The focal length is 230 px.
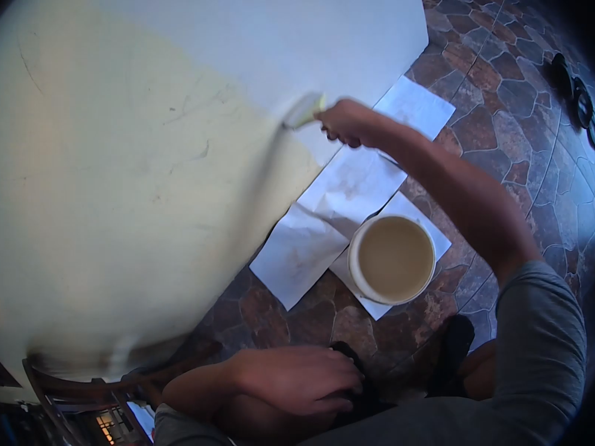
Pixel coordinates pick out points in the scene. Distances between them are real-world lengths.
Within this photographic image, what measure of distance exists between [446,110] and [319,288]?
2.252 ft

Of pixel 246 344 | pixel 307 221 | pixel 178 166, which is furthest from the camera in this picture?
pixel 246 344

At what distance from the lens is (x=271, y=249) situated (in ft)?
2.413

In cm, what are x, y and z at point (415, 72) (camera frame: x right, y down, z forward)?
(41.8, -51.7, 58.1)

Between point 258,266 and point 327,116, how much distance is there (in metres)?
0.571

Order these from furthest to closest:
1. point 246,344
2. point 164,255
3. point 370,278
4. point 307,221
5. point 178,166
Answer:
point 246,344
point 307,221
point 370,278
point 164,255
point 178,166

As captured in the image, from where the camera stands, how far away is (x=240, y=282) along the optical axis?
2.655 feet

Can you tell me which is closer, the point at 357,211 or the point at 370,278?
the point at 370,278

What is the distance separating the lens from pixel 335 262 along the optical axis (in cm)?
64.9

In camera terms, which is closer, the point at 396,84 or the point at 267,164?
the point at 267,164

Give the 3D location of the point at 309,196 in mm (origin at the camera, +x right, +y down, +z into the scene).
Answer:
(36, -79, 695)

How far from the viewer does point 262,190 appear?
0.557 metres

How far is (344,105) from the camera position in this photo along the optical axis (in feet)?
0.947

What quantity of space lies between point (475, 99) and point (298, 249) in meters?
0.779

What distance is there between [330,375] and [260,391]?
0.077 meters

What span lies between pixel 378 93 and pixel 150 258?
798 mm

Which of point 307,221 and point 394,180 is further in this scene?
point 307,221

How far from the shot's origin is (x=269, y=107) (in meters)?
0.391

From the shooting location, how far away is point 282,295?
705mm

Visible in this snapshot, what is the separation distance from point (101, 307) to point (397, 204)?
0.869 meters

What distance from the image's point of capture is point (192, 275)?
62.9 cm

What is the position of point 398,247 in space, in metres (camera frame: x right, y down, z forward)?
(0.254, 0.061, 0.530)

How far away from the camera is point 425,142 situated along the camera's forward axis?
9.17 inches
